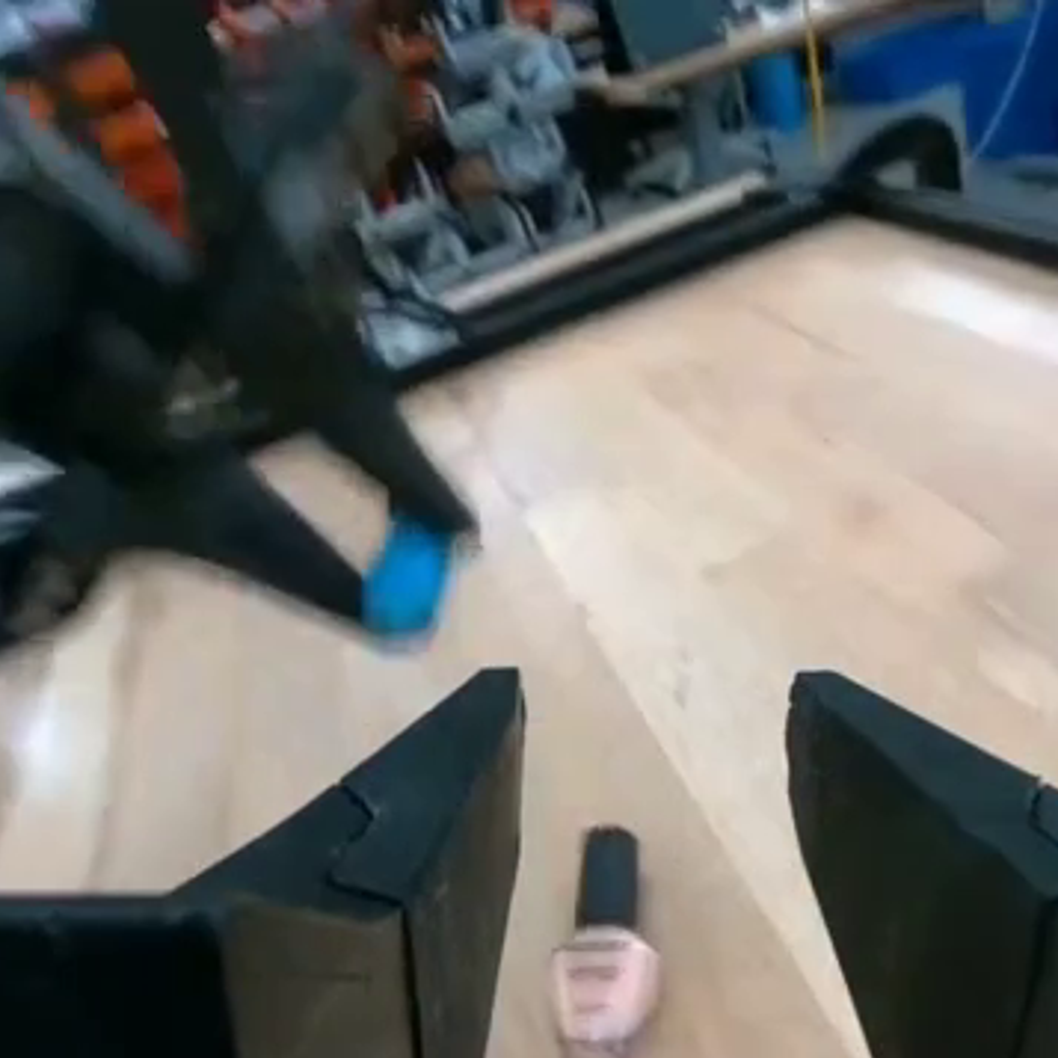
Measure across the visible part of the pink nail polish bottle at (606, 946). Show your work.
True size ≈ 2.0 cm
Edges: (564, 946), (650, 946)
Size in the image = 650 − 564 = 86 px
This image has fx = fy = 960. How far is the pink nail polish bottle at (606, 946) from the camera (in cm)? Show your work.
Depth = focal length × true size / size in the image = 960 × 2.0 / 86 = 22.3 cm
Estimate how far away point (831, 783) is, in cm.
9.1
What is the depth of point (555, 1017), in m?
0.23
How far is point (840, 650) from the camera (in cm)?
30.7
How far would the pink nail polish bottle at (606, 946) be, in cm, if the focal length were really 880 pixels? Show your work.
Depth = focal length × true size / size in the image = 880 × 2.0 / 86 = 20.5 cm
